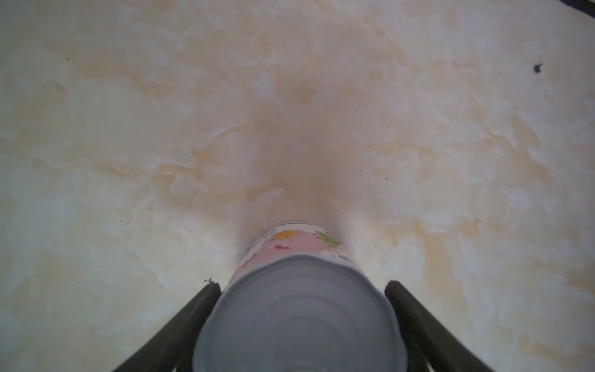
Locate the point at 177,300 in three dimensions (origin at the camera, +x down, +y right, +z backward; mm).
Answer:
(73, -78, -131)

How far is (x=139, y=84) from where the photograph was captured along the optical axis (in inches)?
5.16

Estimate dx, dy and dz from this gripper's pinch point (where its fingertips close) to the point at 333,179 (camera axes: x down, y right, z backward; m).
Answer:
(-0.049, 0.022, -0.044)

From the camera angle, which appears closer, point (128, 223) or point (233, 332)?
point (233, 332)

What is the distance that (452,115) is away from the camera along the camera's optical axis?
14.4cm

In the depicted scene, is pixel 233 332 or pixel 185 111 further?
pixel 185 111

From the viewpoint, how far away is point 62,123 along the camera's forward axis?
0.13 metres

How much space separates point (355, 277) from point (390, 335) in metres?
0.02

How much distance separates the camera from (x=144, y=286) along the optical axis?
5.10 inches

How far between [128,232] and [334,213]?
13.0cm

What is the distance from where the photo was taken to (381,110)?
5.54 inches

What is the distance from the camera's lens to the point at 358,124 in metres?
0.14

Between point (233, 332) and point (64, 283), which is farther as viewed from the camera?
point (64, 283)

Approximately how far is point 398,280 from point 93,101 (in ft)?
0.73

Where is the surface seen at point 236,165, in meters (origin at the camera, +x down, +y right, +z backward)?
(-0.007, -0.042, -0.134)

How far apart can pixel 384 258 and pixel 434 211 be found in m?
0.05

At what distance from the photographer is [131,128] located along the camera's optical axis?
13.0 cm

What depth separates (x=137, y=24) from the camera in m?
0.13

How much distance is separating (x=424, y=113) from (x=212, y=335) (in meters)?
0.16

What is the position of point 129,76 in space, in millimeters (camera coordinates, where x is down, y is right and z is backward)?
(-59, -108, -131)

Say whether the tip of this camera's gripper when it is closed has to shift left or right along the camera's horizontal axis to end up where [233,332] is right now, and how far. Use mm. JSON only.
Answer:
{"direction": "left", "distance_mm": 23}

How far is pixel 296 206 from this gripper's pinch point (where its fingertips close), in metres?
0.05

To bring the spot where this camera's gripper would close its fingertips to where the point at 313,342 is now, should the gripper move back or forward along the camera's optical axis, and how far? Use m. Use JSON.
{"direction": "back", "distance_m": 0.019}

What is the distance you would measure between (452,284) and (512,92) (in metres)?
0.13

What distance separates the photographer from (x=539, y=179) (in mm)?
147
